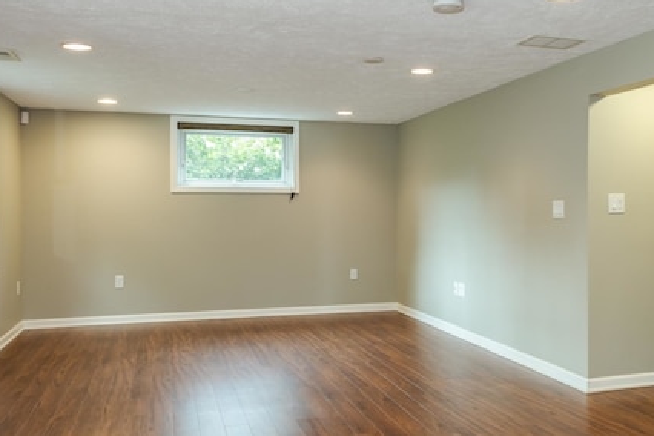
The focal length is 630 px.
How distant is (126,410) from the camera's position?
381 cm

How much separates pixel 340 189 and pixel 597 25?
13.7ft

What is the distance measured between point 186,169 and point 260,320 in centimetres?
179

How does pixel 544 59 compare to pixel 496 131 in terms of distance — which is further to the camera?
pixel 496 131

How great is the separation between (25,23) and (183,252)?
3.59m

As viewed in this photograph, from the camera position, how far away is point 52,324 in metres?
6.53

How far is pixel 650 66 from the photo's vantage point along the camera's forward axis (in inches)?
135

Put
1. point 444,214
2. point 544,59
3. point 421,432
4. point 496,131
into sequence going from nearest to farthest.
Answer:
point 421,432
point 544,59
point 496,131
point 444,214

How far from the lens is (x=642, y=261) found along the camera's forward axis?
13.4 feet

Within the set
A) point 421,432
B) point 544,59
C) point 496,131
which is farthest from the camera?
point 496,131

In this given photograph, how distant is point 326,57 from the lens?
416 cm

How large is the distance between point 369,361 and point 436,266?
68.2 inches

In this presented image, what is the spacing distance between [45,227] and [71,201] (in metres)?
0.35

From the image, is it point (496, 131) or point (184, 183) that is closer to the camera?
point (496, 131)

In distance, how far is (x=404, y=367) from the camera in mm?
4702

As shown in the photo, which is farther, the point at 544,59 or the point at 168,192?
the point at 168,192

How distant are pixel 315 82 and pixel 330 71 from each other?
41 centimetres

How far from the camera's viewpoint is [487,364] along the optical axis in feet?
15.6

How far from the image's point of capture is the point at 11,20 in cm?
347

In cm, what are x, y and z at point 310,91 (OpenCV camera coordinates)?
(-13, -107, 535)

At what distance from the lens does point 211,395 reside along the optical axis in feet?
13.4

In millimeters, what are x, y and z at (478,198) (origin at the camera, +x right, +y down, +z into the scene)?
(1322, -168, 5420)

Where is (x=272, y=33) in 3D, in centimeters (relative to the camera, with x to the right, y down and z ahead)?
(-30, -105, 360)
